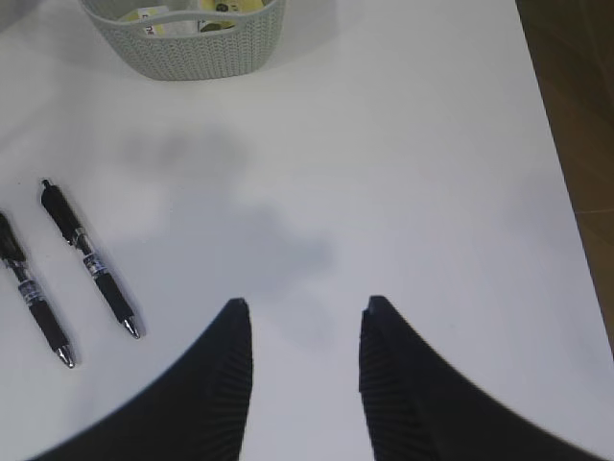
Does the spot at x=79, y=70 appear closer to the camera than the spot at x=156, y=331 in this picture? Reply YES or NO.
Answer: NO
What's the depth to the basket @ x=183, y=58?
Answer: ~368mm
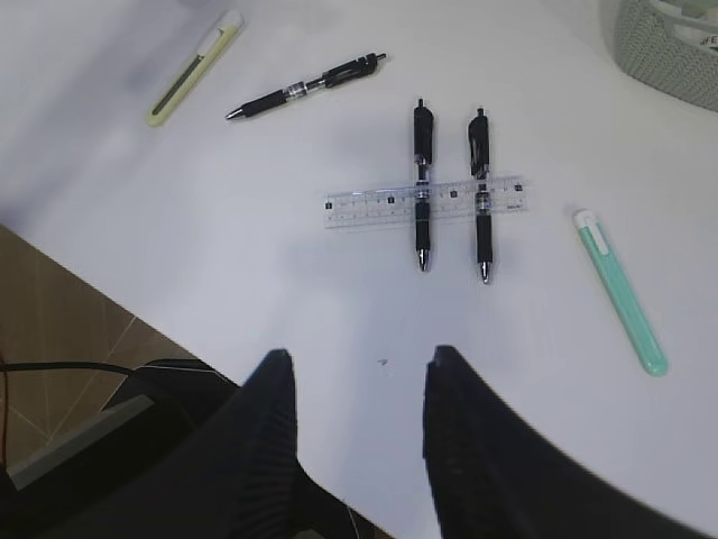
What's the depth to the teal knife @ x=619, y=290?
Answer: ~405mm
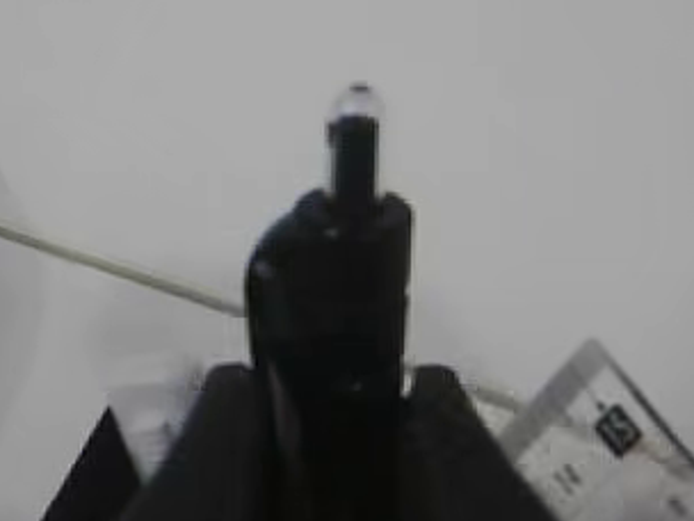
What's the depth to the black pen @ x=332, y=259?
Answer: ~103mm
